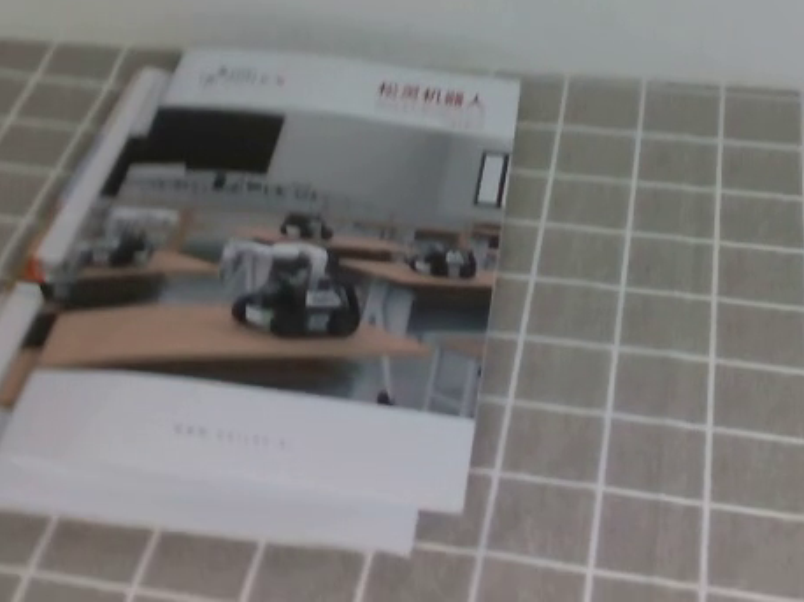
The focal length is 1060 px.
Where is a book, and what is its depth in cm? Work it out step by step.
Location: (253, 316)
Opposite edges: (27, 263), (487, 322)
Size in the image = √((487 - 27)² + (322 - 263)²) = 464 px
Real size ≈ 23.7 cm
Depth = focal length · real size / size in the image = 1060 · 23.7 / 464 = 54.1 cm
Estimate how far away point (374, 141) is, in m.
0.61
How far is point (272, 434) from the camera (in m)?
0.49
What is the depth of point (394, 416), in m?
0.50
